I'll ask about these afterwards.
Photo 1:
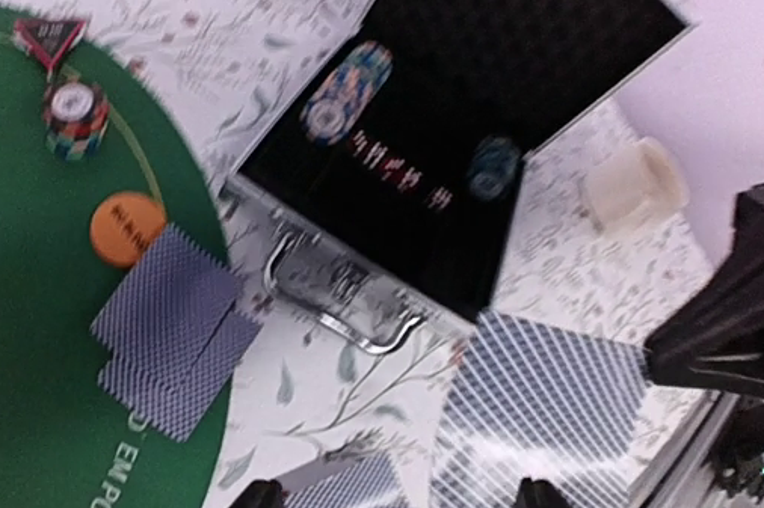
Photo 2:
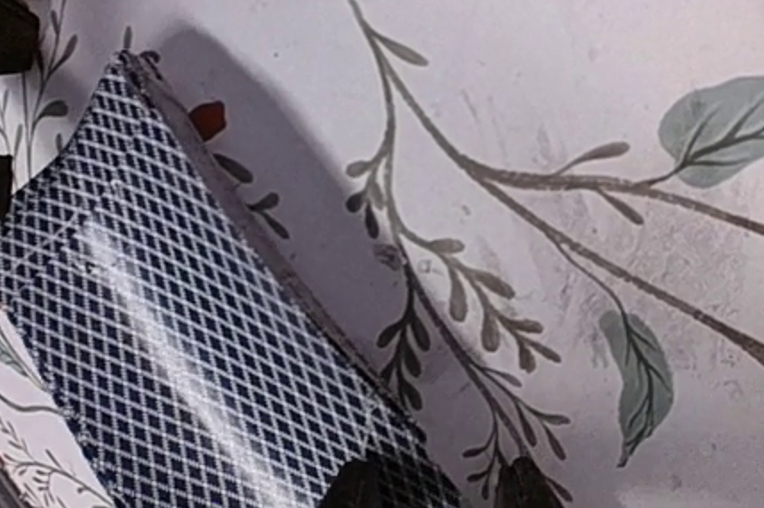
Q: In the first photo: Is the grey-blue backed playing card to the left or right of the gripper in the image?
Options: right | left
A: right
